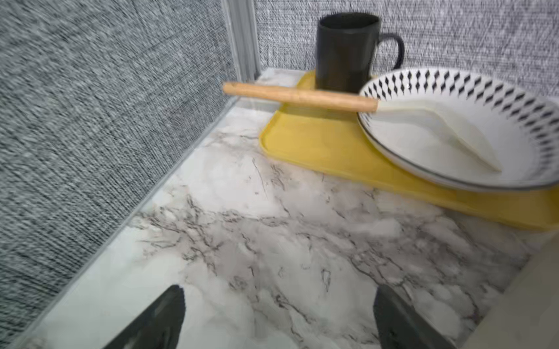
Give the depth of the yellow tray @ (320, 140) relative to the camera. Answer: roughly 26.0 centimeters
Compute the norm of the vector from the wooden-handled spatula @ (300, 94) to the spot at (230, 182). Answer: roughly 12.4 centimeters
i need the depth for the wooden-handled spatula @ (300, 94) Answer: roughly 25.5 centimeters
